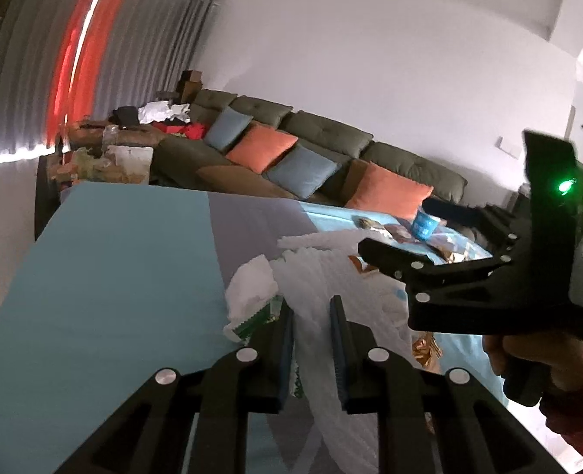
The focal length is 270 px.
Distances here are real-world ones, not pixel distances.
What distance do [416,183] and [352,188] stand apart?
0.408m

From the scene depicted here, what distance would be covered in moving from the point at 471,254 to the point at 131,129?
2.653 m

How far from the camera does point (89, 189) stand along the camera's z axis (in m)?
0.289

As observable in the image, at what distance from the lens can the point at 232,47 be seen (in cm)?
266.9

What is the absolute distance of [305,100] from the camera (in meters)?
2.187

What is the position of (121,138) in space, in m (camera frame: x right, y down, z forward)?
(-1.403, -0.797, 1.751)

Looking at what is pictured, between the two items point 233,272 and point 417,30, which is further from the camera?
point 417,30

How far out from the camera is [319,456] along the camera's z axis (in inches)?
4.52

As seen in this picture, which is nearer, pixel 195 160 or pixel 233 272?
pixel 233 272

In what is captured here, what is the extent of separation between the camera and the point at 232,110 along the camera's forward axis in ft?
7.246

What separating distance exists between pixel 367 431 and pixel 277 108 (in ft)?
7.817

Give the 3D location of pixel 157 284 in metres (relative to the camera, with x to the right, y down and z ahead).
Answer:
(-0.113, 0.040, 0.202)

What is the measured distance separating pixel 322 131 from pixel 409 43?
1.053m

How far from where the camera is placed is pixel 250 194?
1489mm

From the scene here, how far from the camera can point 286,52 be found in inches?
87.73

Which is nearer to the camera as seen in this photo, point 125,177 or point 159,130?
point 125,177

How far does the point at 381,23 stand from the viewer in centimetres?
160.0
